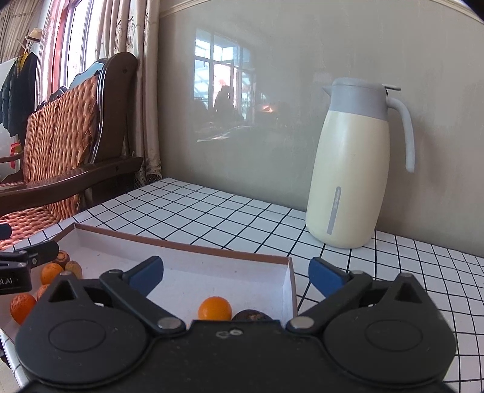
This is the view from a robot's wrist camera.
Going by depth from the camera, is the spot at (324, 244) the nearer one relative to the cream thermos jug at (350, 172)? Nope.
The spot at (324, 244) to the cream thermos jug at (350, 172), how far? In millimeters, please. 132 millimeters.
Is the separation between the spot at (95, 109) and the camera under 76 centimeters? Yep.
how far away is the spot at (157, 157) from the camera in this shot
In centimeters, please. 67.0 centimeters.
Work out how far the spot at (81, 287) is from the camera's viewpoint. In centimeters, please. 6.7 centimeters.
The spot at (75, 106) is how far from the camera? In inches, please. 22.5 inches.
